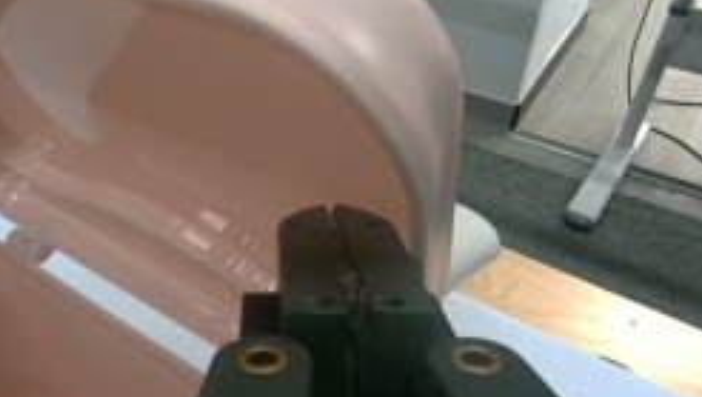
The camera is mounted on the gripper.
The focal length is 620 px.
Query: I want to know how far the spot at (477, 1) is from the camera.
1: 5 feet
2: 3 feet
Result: 1
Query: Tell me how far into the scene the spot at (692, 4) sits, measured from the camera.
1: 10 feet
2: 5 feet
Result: 2
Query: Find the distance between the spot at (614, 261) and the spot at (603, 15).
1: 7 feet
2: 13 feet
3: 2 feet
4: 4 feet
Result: 4
